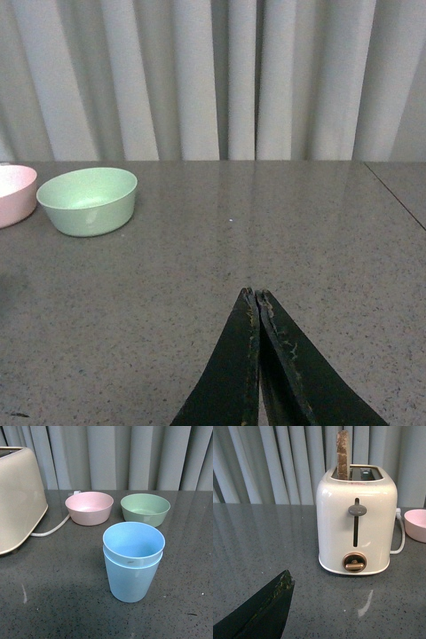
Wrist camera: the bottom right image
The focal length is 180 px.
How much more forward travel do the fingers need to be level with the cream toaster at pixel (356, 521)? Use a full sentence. In the gripper's forward direction, the gap from the tips to the cream toaster at pixel (356, 521) measures 0.150m.
